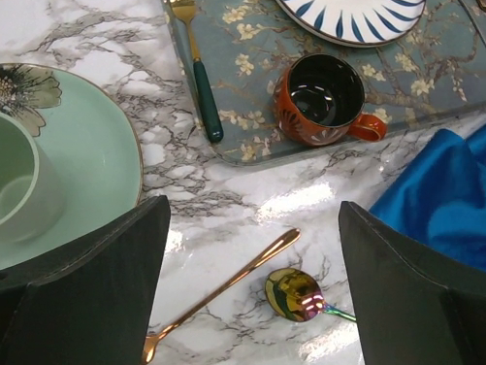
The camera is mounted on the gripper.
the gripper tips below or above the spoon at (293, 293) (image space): Above.
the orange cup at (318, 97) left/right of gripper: Right.
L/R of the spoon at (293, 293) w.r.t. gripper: Right.
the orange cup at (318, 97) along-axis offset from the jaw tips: 212 mm.
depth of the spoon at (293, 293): 304 mm.
